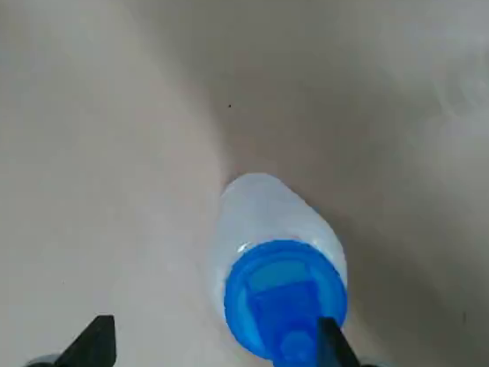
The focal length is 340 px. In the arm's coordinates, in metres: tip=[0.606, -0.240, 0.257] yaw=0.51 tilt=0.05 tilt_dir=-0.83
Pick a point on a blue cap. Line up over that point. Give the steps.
Blue cap: at (284, 285)
Going straight down, the gripper lands at: (219, 305)
Error right in the image ≈ 0.031 m
Error up in the image ≈ 0.014 m
Image right, in the arm's axes = (cos(yaw), sin(yaw)) = (cos(0.51), sin(0.51)) = (0.873, 0.488)
Image up, in the arm's axes = (-sin(yaw), cos(yaw)) = (-0.488, 0.873)
Move = error right * image right + error up * image up = 0.031 * (0.873, 0.488) + 0.014 * (-0.488, 0.873) = (0.020, 0.027) m
Target = tip + move = (0.606, -0.240) + (0.020, 0.027) = (0.626, -0.213) m
Distance to move = sqrt(0.020^2 + 0.027^2) = 0.034 m
Lined up before the move (within 0.02 m)? 0.034 >= 0.02, so no
